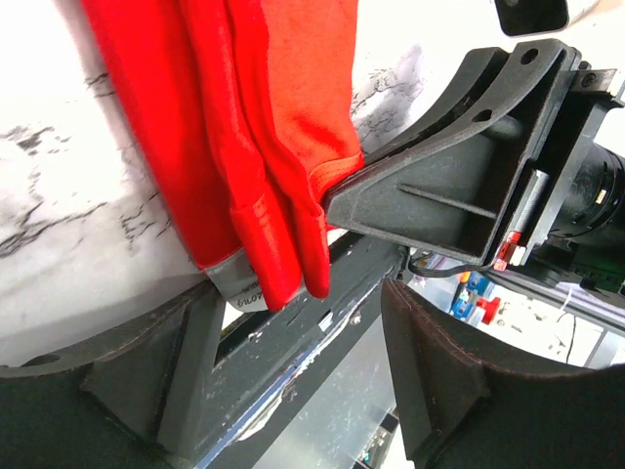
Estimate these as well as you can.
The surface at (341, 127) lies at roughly 0.149 meters from the camera.
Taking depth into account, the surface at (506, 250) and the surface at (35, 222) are 0.180 meters apart.
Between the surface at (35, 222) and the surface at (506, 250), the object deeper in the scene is the surface at (506, 250).
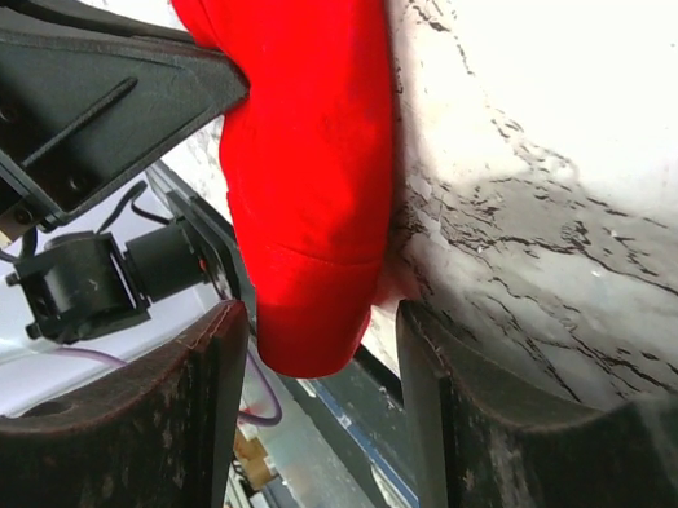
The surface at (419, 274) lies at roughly 0.137 meters from the camera.
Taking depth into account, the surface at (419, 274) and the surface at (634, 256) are 0.066 meters apart.
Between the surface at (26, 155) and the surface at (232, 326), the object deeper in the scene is the surface at (26, 155).
